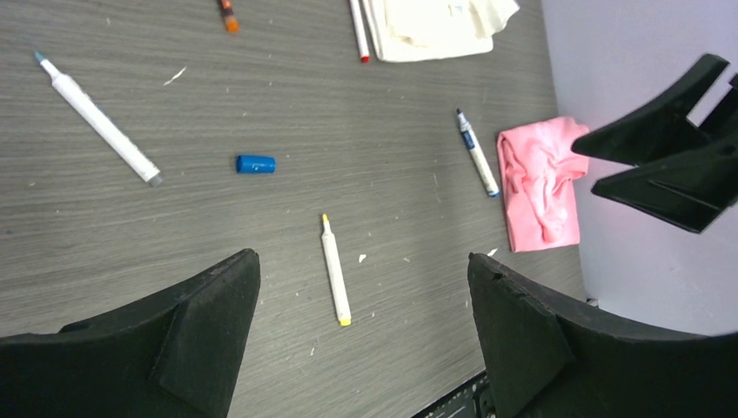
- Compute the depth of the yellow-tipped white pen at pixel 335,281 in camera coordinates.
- Roughly 37.4 cm
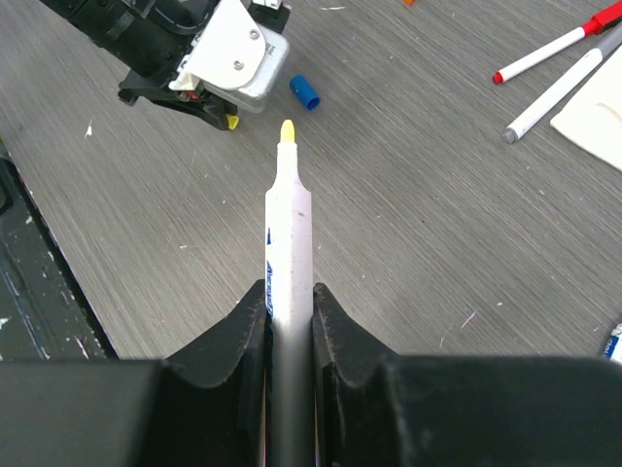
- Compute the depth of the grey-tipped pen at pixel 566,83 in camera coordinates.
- Roughly 32.8 cm
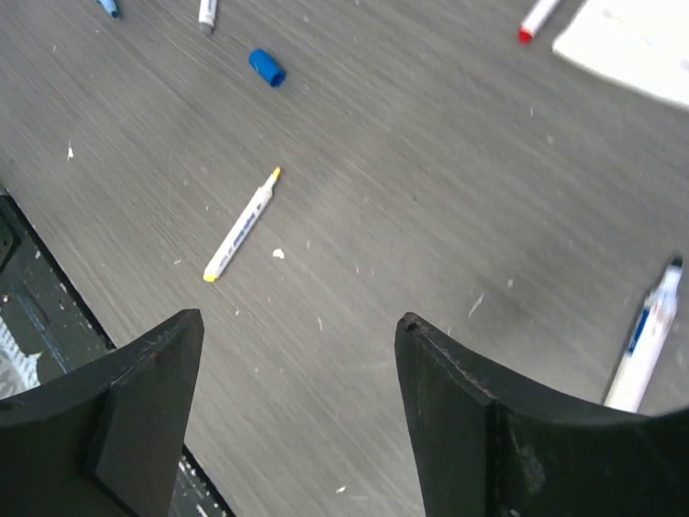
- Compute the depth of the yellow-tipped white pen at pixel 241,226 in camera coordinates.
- Roughly 37.4 cm
